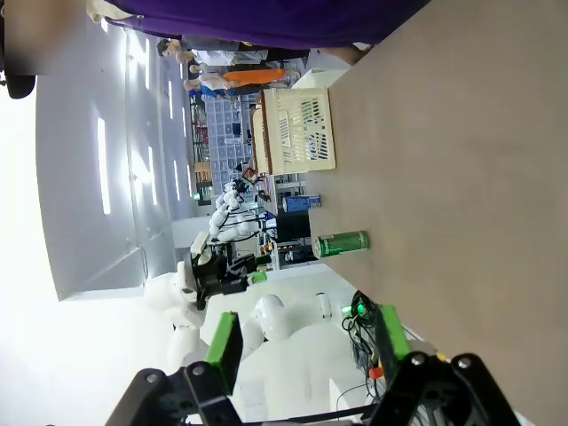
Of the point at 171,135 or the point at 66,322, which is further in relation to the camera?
the point at 171,135

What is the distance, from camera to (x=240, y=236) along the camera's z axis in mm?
2816

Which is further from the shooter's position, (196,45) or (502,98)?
(196,45)

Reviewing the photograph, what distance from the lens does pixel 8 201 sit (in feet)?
5.24

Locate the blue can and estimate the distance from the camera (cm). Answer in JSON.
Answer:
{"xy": [302, 203], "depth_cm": 105.4}

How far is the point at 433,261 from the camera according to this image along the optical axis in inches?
19.43

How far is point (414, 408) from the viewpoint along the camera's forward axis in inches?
3.03

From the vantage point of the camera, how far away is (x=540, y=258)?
0.890ft

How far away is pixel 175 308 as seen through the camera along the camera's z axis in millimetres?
730

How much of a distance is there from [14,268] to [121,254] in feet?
4.46

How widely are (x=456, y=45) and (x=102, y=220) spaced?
9.694ft

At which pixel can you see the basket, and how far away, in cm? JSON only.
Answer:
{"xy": [298, 132], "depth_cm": 85.7}

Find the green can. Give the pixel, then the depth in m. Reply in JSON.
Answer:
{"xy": [342, 244], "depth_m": 0.705}

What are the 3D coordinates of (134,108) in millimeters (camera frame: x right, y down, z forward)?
(-1801, -1429, 3607)

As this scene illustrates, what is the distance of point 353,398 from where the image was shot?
123.4cm

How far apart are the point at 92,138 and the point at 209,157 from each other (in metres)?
3.31

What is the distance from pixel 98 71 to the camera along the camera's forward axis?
2530 mm

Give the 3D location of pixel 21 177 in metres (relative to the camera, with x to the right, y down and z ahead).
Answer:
(-1.640, -0.294, 1.593)

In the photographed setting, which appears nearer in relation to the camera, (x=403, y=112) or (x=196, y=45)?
(x=403, y=112)

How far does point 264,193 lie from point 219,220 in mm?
584
